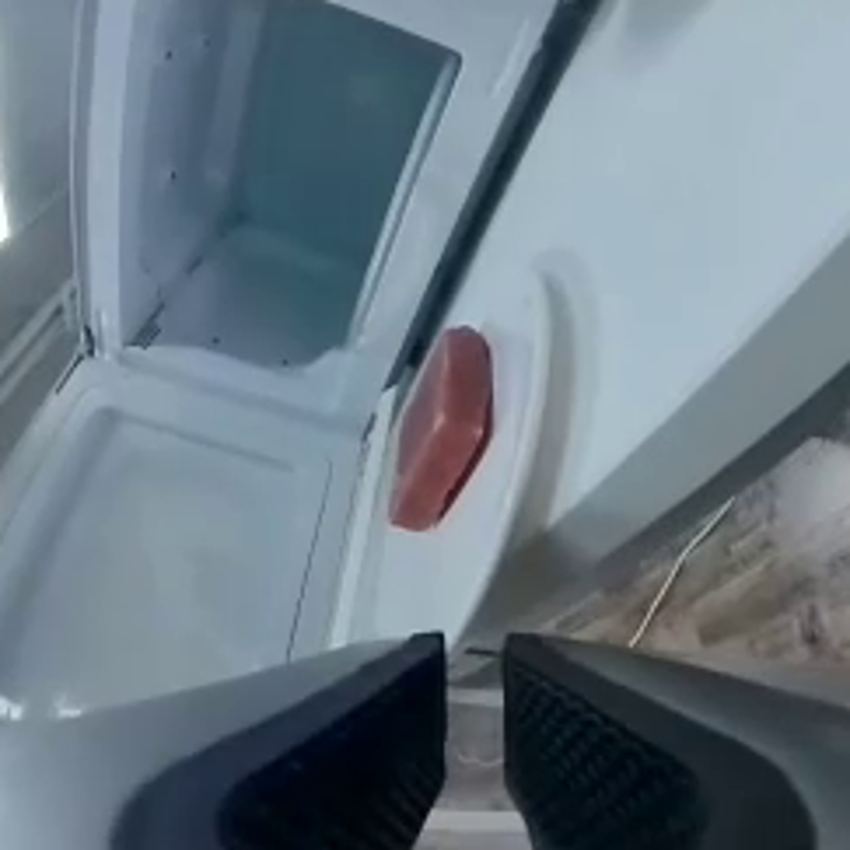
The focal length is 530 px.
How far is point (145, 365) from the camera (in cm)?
36.6
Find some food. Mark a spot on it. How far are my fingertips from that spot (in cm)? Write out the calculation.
Where the fingertips would meet: at (435, 635), depth ≈ 10.7 cm
Food: at (438, 431), depth ≈ 16.4 cm
Ahead = object depth − fingertip depth = 16.4 − 10.7 = 5.7 cm
Right of the fingertips ≈ -0.2 cm
Down from the fingertips ≈ -3.9 cm
Straight-line distance = √(ahead² + right² + down²) = √(5.7² + (-0.2)² + (-3.9)²) = 6.9 cm
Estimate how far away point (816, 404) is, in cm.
8.8
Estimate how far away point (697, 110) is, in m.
0.112
